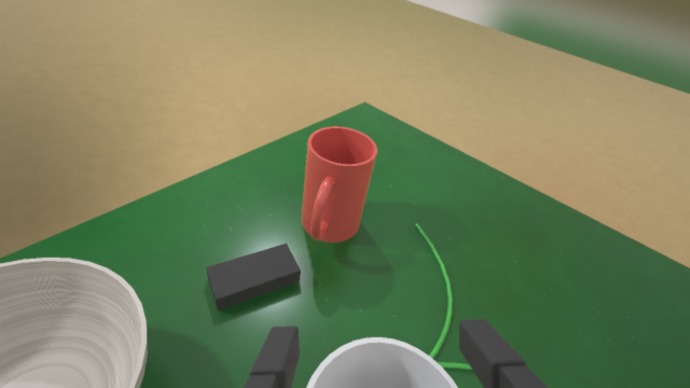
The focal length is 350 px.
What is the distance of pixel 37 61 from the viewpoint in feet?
6.496

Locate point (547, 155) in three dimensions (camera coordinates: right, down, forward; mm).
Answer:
(1169, -221, 2008)

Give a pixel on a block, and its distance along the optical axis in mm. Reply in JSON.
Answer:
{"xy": [252, 275], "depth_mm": 327}

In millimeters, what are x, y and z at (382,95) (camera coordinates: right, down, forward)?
(247, -655, 2305)

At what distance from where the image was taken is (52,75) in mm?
1888

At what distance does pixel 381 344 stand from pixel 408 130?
472 mm

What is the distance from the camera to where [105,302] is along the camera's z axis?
0.876 feet

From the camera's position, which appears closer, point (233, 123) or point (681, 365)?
point (681, 365)

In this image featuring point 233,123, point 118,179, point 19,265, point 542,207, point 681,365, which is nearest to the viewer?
point 19,265

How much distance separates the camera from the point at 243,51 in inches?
99.74

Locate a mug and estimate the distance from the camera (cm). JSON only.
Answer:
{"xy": [341, 182], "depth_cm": 33.9}

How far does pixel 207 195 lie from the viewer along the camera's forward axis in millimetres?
425

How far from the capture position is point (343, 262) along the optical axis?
1.240ft

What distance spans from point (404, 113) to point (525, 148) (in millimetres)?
735

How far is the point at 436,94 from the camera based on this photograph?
2446mm

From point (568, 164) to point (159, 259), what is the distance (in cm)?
219.1

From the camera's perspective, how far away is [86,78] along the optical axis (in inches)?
75.72

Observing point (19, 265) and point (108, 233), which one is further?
point (108, 233)

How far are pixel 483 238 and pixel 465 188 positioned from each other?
10.0cm
